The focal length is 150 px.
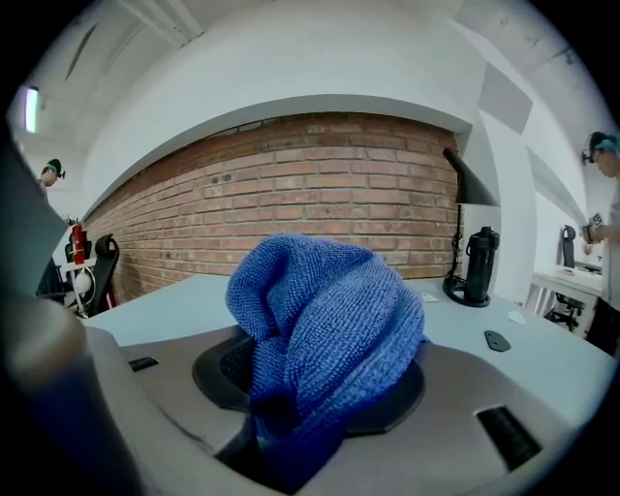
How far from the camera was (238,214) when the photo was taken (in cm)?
57.0

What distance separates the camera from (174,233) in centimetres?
62.5

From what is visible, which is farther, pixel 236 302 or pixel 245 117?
pixel 245 117

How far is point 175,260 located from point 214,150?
614mm

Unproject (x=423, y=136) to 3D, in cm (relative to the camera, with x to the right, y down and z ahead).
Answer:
(49.2, -48.4, 44.3)

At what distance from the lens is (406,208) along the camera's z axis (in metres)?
0.494

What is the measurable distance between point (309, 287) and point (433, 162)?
0.751 meters

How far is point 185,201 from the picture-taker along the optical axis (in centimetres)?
59.7

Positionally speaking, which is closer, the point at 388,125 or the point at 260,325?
the point at 260,325

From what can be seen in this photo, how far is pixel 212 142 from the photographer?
1.794 feet

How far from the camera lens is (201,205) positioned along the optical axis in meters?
0.587

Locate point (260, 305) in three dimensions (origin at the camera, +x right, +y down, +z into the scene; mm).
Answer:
(-27, 31, 73)

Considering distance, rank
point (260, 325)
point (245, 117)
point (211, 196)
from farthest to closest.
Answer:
1. point (211, 196)
2. point (245, 117)
3. point (260, 325)

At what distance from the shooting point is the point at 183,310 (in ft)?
1.024

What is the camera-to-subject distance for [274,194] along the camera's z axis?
0.544 meters

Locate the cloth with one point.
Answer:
(325,329)

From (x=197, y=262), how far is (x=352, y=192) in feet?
2.556

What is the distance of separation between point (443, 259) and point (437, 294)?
232mm
